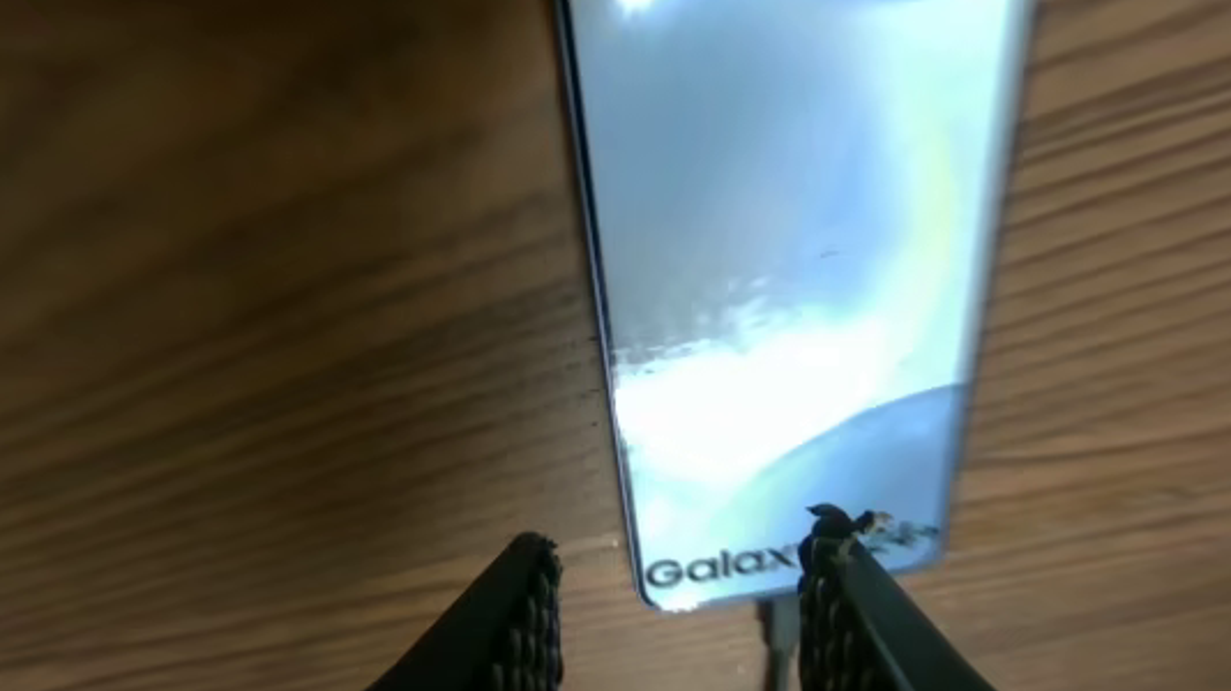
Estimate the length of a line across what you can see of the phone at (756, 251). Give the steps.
Real span ≈ 7.7 cm
Edges: (591, 251), (990, 251)
Span in the image = 990 − 591 = 399 px
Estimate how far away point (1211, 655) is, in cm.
24.2
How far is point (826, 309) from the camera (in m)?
0.143
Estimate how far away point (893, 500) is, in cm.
17.2
